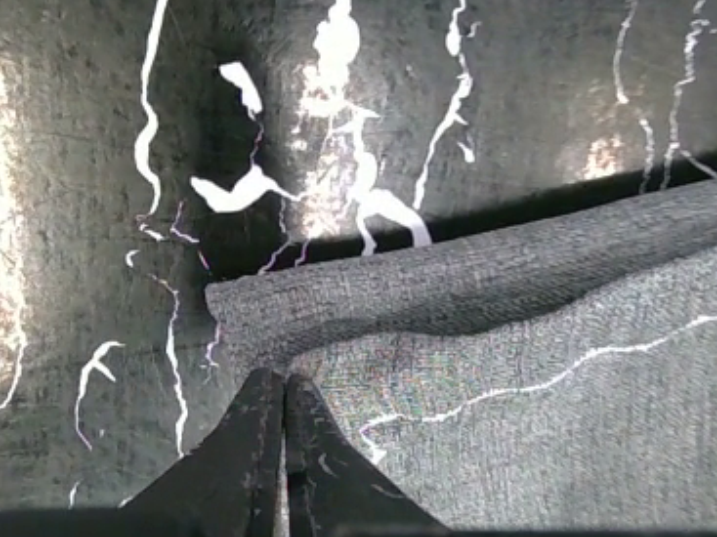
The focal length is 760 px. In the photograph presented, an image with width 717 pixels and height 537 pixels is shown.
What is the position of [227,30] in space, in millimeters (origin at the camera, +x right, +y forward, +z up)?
(-25, 142, 44)

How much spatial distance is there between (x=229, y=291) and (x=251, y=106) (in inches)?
1.47

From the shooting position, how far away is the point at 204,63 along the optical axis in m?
0.143

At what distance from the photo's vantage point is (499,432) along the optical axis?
0.178m

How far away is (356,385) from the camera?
0.539 feet

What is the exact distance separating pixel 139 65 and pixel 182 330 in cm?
5.5

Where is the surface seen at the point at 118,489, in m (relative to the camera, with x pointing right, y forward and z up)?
(-0.056, 0.172, -0.051)

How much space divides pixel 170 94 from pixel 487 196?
0.225 feet

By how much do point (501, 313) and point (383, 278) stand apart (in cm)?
2.8

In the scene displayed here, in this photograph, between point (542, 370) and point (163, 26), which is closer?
point (163, 26)

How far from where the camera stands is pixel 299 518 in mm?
79

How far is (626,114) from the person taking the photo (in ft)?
0.541

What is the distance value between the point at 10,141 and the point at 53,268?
0.026 metres

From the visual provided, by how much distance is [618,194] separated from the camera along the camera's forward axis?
0.171 meters

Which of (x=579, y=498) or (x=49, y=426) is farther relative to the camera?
(x=579, y=498)

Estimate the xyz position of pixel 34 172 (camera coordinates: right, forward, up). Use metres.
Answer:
(-0.063, 0.143, 0.019)

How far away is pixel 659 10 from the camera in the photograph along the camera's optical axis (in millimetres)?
158

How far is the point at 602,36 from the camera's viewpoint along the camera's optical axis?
158mm

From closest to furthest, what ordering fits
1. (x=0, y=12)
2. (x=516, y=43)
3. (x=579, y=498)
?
(x=0, y=12), (x=516, y=43), (x=579, y=498)

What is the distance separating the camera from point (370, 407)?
167 millimetres

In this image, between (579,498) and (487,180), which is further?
(579,498)

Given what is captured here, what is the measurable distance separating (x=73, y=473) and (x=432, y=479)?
0.273ft

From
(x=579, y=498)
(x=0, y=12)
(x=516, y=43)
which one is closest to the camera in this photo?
(x=0, y=12)
